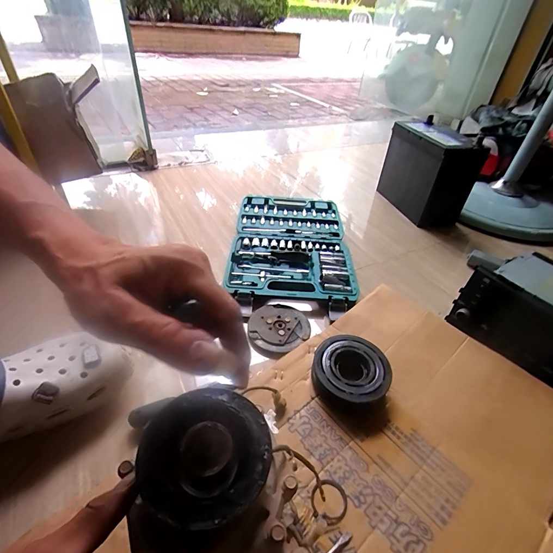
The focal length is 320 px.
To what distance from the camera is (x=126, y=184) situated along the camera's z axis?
114.5cm

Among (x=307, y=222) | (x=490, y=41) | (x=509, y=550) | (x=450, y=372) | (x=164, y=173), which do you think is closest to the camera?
(x=509, y=550)

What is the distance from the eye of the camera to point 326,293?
0.57 m

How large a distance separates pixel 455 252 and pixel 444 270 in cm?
8.6

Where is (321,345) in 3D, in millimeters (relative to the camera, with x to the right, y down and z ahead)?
(64, 98, 452)

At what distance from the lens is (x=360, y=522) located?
0.32m

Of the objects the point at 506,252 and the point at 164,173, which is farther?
the point at 164,173

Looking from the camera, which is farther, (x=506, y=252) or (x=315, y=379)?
(x=506, y=252)

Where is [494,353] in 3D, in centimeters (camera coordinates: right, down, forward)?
(32.5, 11.5, 47.7)

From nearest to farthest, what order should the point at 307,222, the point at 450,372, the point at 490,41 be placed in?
the point at 450,372, the point at 307,222, the point at 490,41

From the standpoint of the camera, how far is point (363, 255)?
0.74 m

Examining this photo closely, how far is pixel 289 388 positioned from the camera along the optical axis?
43.6 cm

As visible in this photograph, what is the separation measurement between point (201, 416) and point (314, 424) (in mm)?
220

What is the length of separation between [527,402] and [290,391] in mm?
309

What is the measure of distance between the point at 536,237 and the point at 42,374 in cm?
105.1

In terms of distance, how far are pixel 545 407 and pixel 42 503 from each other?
603 millimetres

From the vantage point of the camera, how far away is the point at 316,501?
1.104ft

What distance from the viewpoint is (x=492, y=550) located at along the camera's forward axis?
31.1cm

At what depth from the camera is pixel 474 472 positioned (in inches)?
14.31

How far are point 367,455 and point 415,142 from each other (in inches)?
27.76

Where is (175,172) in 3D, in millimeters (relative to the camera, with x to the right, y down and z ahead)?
(-315, -325, 995)

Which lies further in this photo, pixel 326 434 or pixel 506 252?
pixel 506 252

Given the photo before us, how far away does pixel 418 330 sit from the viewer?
0.50 metres
